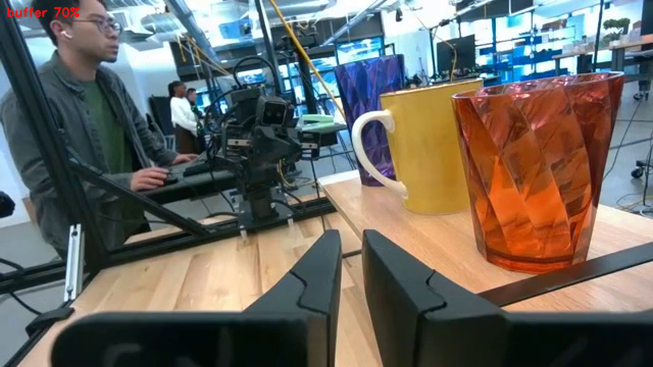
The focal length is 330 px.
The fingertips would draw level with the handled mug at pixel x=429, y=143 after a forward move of 179 mm.
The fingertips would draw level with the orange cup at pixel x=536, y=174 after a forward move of 76 mm.
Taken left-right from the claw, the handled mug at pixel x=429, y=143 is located 78 mm to the right.
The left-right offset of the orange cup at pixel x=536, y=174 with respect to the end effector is 106 mm to the right.
